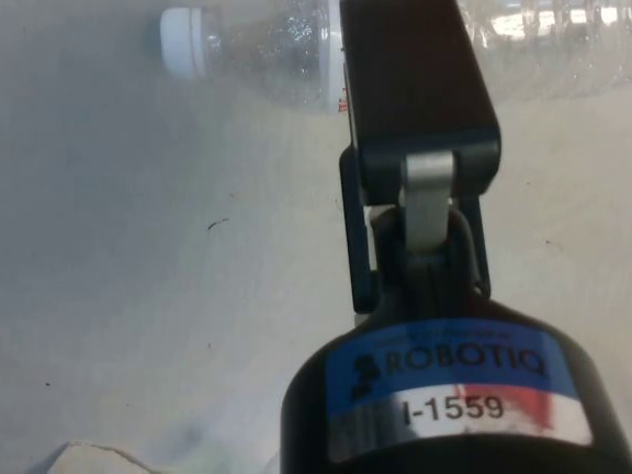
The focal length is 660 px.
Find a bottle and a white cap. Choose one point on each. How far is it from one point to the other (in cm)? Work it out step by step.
Bottle: pixel (559, 23), depth ~ 28.3 cm
White cap: pixel (181, 23), depth ~ 29.5 cm
Gap in the image plane ~ 16.1 cm
Depth gap = 29.5 - 28.3 = 1.2 cm
Total distance = sqrt(gap in the image plane**2 + depth gap**2) = sqrt(16.1**2 + 1.2**2) = 16.1 cm
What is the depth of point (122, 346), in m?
0.499
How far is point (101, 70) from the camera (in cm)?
34.7
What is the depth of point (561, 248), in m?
0.467
